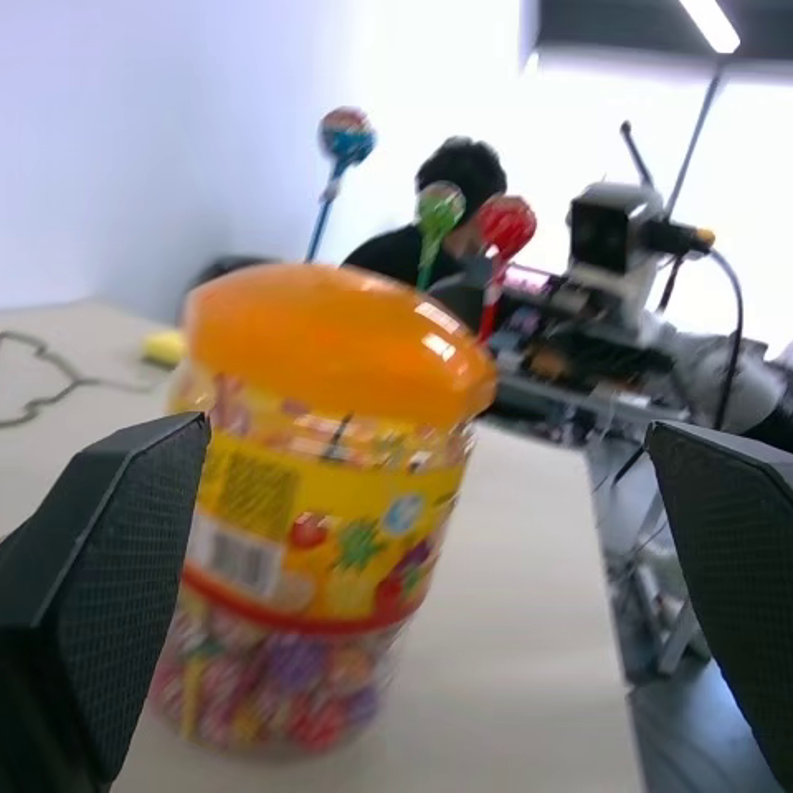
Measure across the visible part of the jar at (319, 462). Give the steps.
True span ~ 22.0 cm
Edge pixels: (268, 751), (353, 271)
Span in pixels = sqrt((353 - 268)**2 + (751 - 271)**2) = 487 px
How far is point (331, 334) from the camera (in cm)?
24.9
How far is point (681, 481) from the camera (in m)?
0.093
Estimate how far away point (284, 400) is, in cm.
24.7
